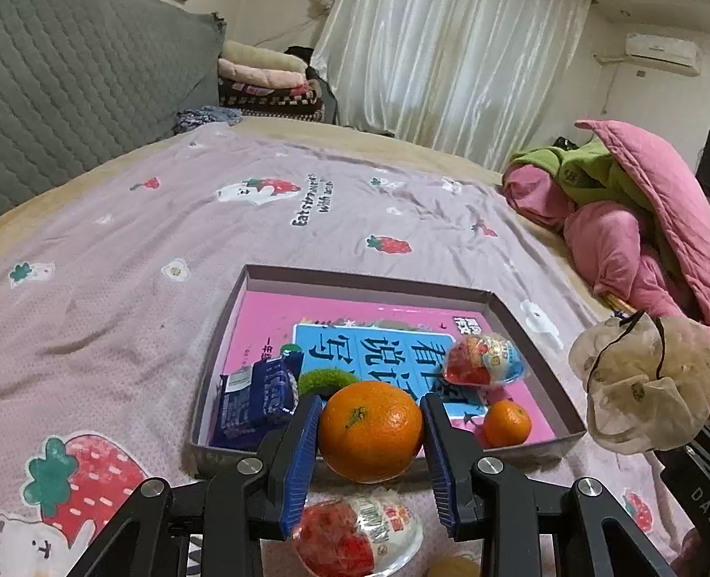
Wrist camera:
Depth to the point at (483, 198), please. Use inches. ~34.0 inches
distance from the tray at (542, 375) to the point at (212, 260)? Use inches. ~15.3 inches
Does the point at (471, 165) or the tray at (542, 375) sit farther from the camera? the point at (471, 165)
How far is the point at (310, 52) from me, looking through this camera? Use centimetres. ~213.6 centimetres
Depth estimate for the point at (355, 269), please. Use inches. ~17.3 inches
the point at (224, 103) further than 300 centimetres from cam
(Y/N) N
